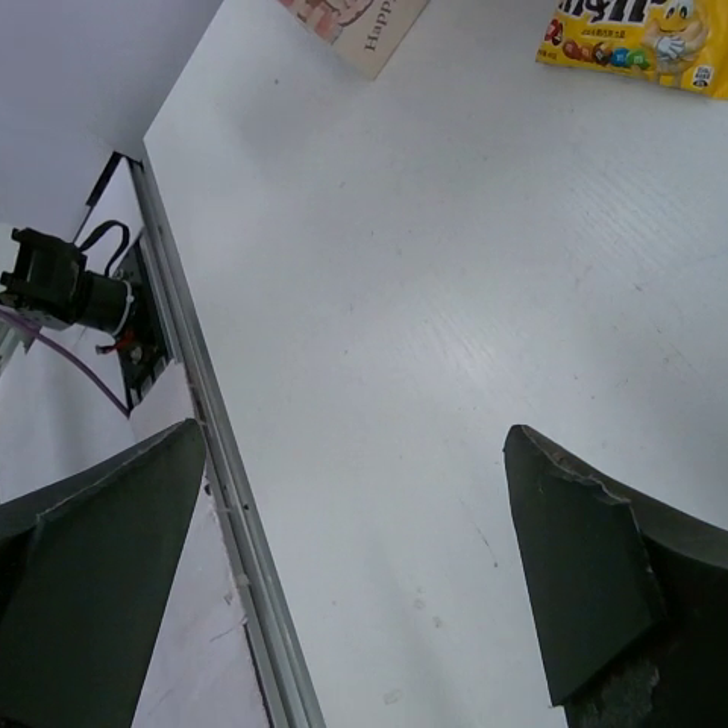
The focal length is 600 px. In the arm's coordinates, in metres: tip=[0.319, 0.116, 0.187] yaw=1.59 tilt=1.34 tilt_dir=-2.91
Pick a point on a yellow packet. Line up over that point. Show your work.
Yellow packet: pixel (699, 46)
Going straight down, the gripper lands at: (612, 513)
Offset right in the picture: about 0.081 m
Offset up in the picture: about 0.205 m
Picture right, in the arm's axes = (cos(yaw), sin(yaw)) = (cos(1.59), sin(1.59)) = (-0.019, 1.000)
Picture up, in the arm's axes = (-sin(yaw), cos(yaw)) = (-1.000, -0.019)
Move = offset right * picture right + offset up * picture up = 0.081 * (-0.019, 1.000) + 0.205 * (-1.000, -0.019) = (-0.207, 0.077) m
Target = tip + move = (0.319, 0.116) + (-0.207, 0.077) = (0.112, 0.193) m
Length of the move = sqrt((-0.207)^2 + 0.077^2) = 0.221 m
Lined up before the move (within 0.02 m)? 0.221 >= 0.02, so no
